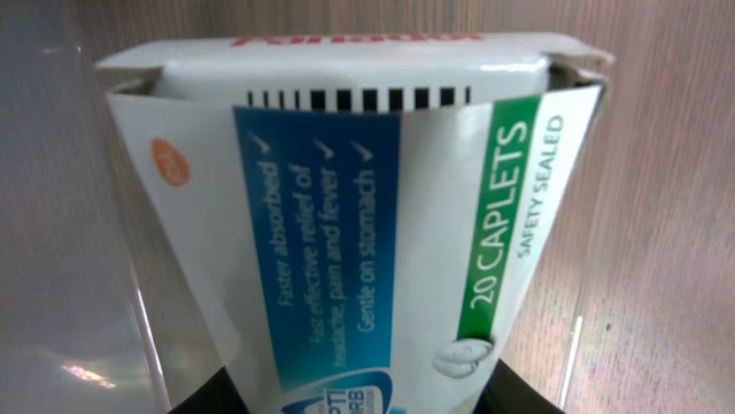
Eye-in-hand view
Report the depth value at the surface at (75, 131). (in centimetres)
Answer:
Roughly 11.5 centimetres.
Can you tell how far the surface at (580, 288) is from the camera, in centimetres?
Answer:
14.9 centimetres from the camera.
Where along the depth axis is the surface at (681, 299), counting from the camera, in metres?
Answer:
Depth: 0.156 metres.
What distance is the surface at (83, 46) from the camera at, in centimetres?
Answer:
10.8 centimetres or so.
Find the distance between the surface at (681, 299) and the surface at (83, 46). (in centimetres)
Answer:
23.7 centimetres
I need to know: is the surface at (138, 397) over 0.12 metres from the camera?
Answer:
Yes
